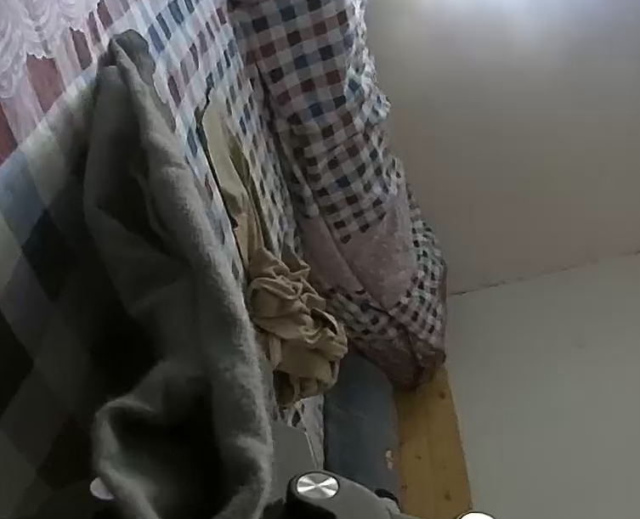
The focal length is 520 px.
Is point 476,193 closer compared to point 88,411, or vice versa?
point 88,411

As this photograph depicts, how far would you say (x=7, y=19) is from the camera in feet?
0.46

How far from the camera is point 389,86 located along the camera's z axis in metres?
1.46

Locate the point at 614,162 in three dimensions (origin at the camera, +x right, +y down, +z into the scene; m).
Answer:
(1.109, -0.338, 1.691)

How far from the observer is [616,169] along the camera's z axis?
1711mm

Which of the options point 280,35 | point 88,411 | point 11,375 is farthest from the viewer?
point 280,35

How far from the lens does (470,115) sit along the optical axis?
60.70 inches

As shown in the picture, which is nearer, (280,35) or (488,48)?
(280,35)

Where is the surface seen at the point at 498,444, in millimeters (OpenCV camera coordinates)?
(585, 572, 1518)

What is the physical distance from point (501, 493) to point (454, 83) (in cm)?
120.9

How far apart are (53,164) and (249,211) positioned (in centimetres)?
43.5

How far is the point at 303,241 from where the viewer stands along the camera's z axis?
3.777 feet

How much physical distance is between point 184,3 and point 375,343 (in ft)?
3.58

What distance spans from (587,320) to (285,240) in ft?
4.81

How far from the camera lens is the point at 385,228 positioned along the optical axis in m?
1.20

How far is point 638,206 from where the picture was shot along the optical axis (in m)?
1.83

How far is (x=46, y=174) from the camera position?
0.16 metres

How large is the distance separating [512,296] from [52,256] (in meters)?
2.00

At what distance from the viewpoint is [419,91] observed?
4.854 feet

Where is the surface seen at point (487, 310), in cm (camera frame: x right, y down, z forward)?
(64.7, 19.2, 193.1)

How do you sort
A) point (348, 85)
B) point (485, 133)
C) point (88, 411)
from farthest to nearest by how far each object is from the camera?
point (485, 133) → point (348, 85) → point (88, 411)

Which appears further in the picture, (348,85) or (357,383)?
(357,383)

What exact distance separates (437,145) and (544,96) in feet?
1.32
